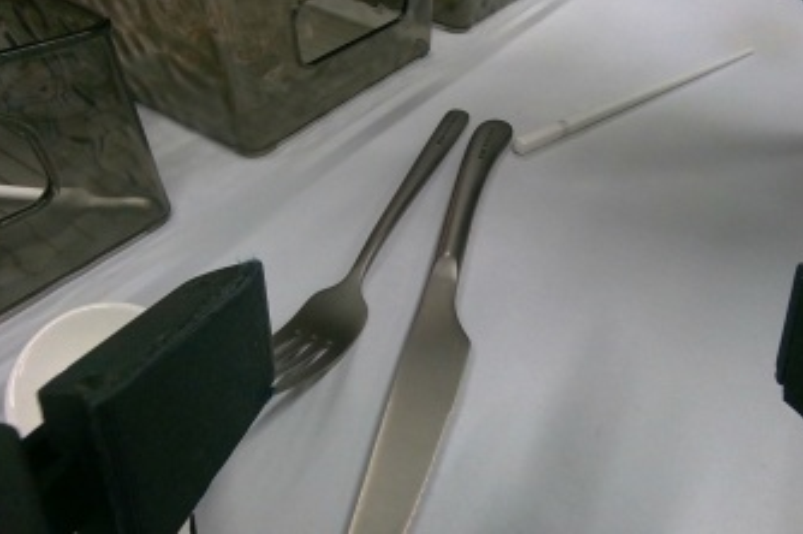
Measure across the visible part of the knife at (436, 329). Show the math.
Actual size: about 1.9 cm
Edge pixels: (415, 323), (467, 340)
Size in pixels = sqrt((467 - 415)^2 + (340 - 323)^2) = 55 px
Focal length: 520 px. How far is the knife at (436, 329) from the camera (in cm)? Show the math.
Distance = focal length * actual size / size in pixels = 520 * 1.9 / 55 = 18.0 cm
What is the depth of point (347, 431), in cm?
15.5
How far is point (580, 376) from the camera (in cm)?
17.7
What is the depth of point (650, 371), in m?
0.181
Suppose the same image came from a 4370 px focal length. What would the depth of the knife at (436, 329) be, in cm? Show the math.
Distance = focal length * actual size / size in pixels = 4370 * 1.9 / 55 = 151.0 cm
